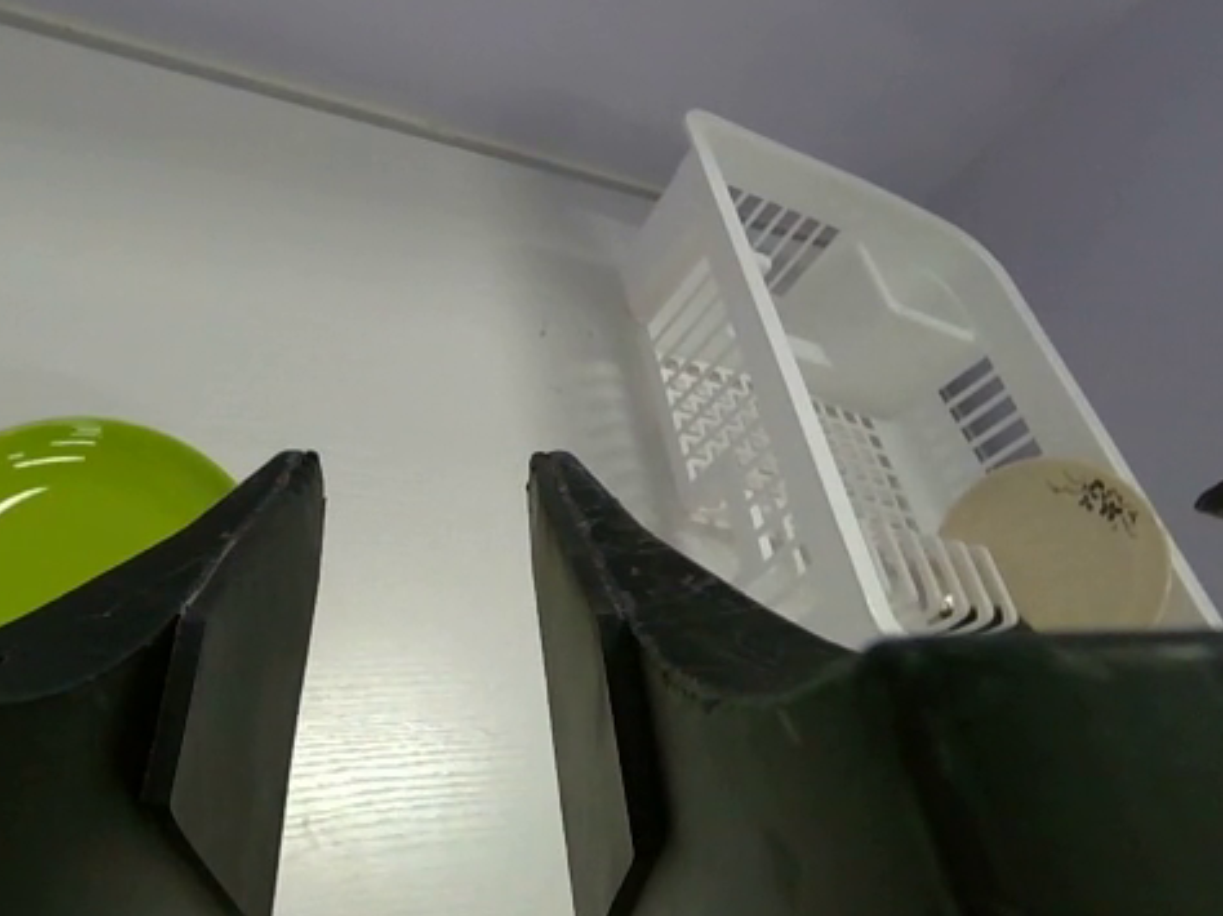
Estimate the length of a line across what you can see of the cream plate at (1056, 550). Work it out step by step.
Actual span ≈ 10.5 cm
Opposite edges: (1017, 605), (1132, 490)
Span in the image = √((1132 − 1017)² + (605 − 490)²) = 163 px
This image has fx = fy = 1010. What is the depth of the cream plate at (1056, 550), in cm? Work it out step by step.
Depth = focal length × actual span / span in the image = 1010 × 10.5 / 163 = 65.1 cm
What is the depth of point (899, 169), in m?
1.013
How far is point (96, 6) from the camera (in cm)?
70.4
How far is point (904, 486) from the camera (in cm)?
78.3
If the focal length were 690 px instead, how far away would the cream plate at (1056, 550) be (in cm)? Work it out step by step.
Depth = focal length × actual span / span in the image = 690 × 10.5 / 163 = 44.4 cm
